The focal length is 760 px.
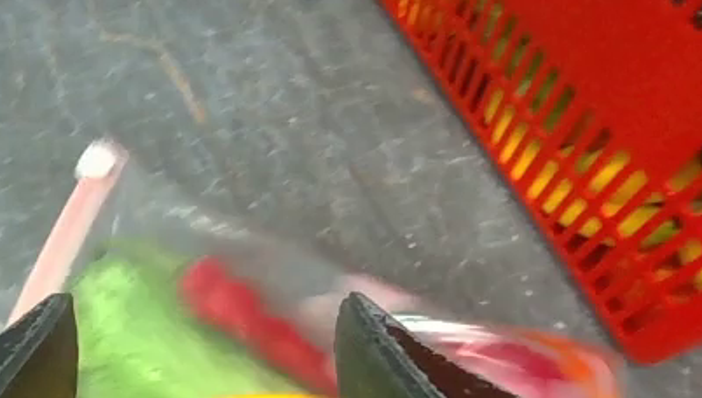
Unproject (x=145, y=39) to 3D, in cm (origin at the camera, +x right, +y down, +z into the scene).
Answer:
(-15.2, -11.8, 54.4)

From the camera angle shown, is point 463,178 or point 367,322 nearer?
point 367,322

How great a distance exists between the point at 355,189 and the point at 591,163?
0.142 metres

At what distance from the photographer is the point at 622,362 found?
48.4 cm

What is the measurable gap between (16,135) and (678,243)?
15.29 inches

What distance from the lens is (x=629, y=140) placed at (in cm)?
42.1

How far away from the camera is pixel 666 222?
42.4cm

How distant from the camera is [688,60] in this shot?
375 millimetres

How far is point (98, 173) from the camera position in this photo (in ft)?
1.508

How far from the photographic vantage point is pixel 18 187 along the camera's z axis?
17.51 inches

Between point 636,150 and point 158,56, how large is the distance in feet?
1.042

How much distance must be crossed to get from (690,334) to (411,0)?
29.3 centimetres

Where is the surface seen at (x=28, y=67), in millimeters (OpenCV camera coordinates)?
(-226, -93, 503)

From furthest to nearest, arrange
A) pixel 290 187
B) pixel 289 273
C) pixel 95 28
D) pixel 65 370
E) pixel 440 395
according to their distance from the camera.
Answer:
pixel 95 28 → pixel 290 187 → pixel 289 273 → pixel 65 370 → pixel 440 395

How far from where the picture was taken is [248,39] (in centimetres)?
56.9

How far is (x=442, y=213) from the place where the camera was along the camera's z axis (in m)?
0.517

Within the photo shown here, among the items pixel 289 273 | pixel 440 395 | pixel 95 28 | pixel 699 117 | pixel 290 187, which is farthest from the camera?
pixel 95 28

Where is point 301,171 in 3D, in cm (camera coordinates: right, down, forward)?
(-3.5, -1.8, 50.7)

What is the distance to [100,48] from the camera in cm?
52.9

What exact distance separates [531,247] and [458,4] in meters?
0.167

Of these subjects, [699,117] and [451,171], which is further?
[451,171]

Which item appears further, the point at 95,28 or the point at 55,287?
the point at 95,28

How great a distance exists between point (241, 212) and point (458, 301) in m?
0.144
